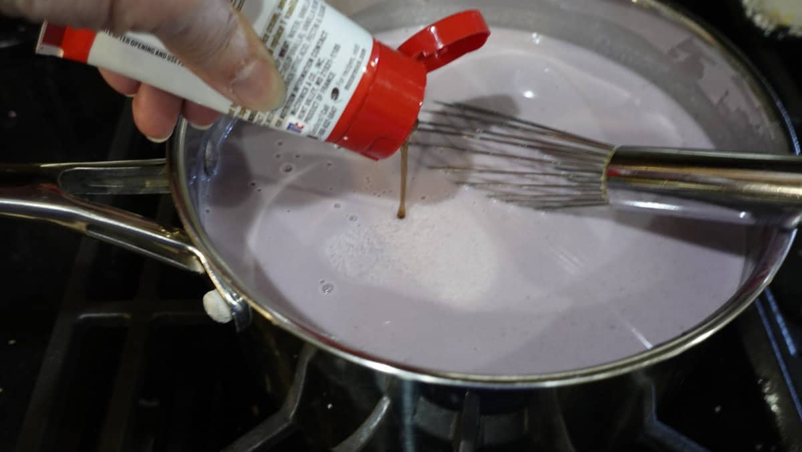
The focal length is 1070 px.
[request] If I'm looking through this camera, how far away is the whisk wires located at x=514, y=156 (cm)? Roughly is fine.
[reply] 40 cm, roughly.
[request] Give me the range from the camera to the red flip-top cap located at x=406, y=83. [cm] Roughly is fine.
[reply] I'd say 32 cm.
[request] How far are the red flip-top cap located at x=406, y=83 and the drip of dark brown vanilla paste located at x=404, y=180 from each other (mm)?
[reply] roughly 68 mm
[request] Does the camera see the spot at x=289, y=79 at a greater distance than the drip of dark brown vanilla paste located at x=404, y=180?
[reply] No.
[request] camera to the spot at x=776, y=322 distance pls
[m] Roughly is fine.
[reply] That's 0.37 m.
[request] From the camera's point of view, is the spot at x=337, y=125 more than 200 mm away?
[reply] Yes.
